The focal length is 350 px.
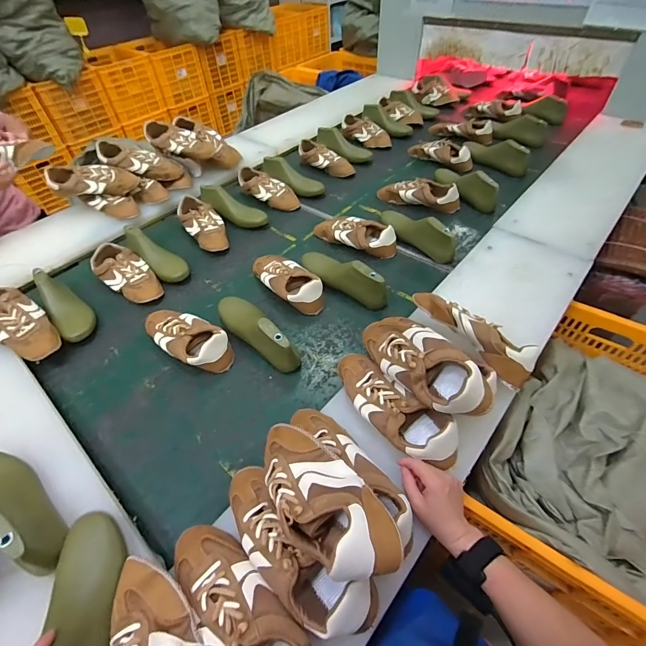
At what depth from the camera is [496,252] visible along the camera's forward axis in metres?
0.859

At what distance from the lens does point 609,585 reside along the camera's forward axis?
51.6 cm

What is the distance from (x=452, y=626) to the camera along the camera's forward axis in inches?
17.82

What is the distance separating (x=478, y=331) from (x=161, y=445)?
0.593 metres

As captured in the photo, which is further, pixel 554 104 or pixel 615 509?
pixel 554 104

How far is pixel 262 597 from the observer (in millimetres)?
402

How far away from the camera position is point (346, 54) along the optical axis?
2315 mm

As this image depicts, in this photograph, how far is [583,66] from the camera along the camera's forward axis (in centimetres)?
137.3

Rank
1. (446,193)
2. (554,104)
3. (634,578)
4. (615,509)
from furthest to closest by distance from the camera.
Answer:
1. (554,104)
2. (446,193)
3. (615,509)
4. (634,578)

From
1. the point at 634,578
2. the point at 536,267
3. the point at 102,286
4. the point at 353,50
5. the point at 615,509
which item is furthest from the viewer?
the point at 353,50

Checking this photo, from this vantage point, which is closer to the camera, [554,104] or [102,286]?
[102,286]

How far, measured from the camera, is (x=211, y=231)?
982 millimetres

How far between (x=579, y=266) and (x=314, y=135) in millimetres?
1055

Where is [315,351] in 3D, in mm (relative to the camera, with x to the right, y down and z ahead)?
(-17, 61, 749)

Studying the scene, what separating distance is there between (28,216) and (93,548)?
126.9 cm

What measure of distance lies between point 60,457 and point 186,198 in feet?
2.533

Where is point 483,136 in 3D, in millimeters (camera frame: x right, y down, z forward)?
(623, -722, 1342)

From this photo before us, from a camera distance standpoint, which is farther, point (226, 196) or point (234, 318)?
point (226, 196)

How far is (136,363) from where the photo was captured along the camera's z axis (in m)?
0.751

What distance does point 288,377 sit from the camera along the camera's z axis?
0.711m

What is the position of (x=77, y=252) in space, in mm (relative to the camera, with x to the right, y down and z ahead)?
(-725, -207, 1024)

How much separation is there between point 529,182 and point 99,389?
1340 millimetres

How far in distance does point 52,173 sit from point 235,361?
0.844 metres
